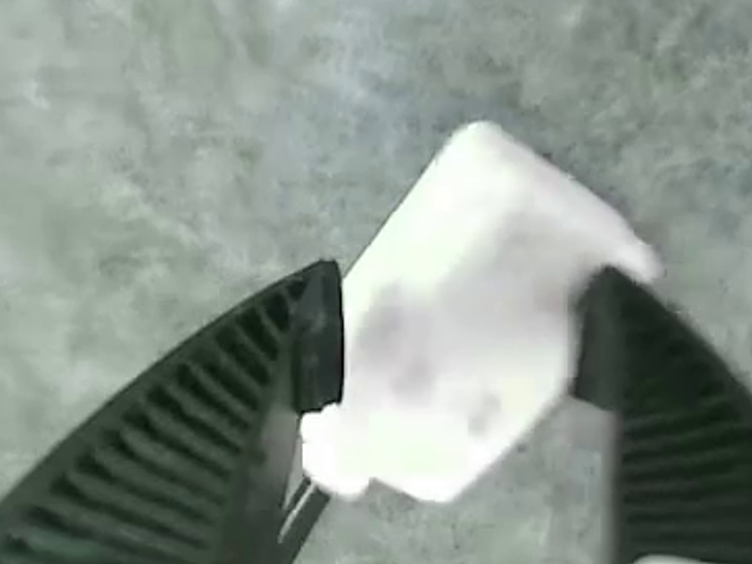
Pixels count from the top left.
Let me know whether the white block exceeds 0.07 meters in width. No.
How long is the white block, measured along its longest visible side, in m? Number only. 0.065
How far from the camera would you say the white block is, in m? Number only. 0.139
